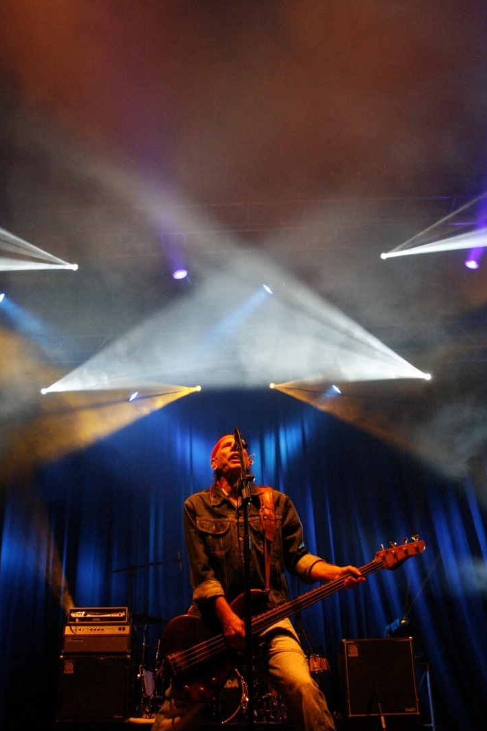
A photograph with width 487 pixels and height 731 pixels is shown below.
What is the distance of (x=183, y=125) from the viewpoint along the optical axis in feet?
22.3

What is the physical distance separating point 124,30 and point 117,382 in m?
4.84

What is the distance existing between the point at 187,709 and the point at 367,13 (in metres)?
5.09

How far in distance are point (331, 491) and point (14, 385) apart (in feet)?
14.0

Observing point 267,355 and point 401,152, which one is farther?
point 267,355

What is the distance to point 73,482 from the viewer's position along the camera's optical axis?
925 cm

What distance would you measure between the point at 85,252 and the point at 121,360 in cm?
199

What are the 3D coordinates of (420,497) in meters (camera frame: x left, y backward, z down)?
(-2.21, -9.34, 1.65)

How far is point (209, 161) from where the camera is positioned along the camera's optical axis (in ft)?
23.4

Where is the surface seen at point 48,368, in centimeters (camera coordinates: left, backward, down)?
(254, -953, 4)

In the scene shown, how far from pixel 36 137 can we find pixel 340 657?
5286 mm

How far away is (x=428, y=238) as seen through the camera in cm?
803

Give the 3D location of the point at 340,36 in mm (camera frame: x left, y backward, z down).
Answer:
(-782, -5968, -2660)

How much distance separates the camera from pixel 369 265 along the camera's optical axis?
8.40m

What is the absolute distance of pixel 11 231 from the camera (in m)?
7.69

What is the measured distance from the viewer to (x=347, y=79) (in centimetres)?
632

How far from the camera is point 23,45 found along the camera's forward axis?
229 inches

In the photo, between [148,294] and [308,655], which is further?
[148,294]

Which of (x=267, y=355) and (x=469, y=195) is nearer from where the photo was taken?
(x=469, y=195)

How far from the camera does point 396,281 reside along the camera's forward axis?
8.67 metres

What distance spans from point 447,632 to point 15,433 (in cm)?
571
